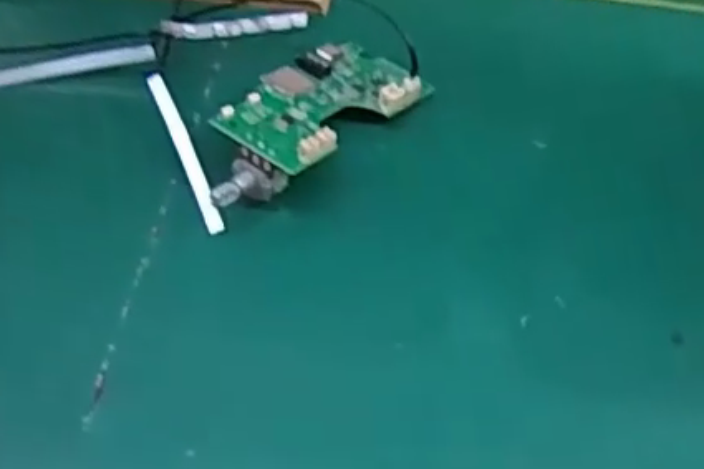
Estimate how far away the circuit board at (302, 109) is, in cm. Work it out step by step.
Endpoints: (214, 201), (412, 70)
True size ≈ 8.4 cm
Size in the image = √((412 - 214)² + (201 - 70)²) = 237 px
Focal length ≈ 970 px
Distance from the camera = focal length × true size / size in the image = 970 × 8.4 / 237 = 34.4 cm
